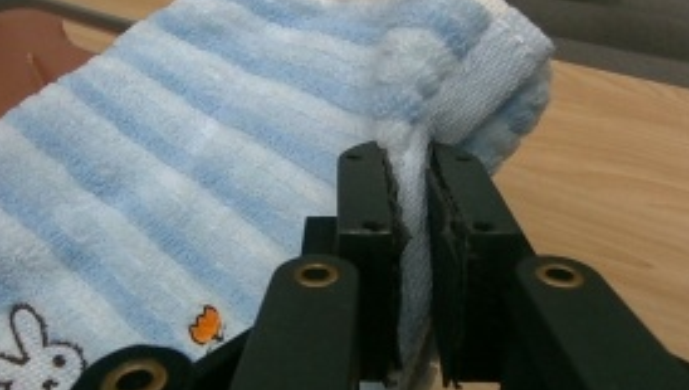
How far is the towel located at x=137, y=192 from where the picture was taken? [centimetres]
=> Looks like 13.7 cm.
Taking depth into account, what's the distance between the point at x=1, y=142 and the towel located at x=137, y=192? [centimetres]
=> Approximately 4.6 cm.
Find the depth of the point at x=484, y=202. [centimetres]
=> Around 8.5 cm.
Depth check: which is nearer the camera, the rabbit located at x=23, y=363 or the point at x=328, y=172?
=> The rabbit located at x=23, y=363, by the look of it.
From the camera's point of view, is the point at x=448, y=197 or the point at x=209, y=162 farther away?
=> It would be the point at x=209, y=162.
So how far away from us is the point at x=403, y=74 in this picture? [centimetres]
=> Maybe 12.8 cm.
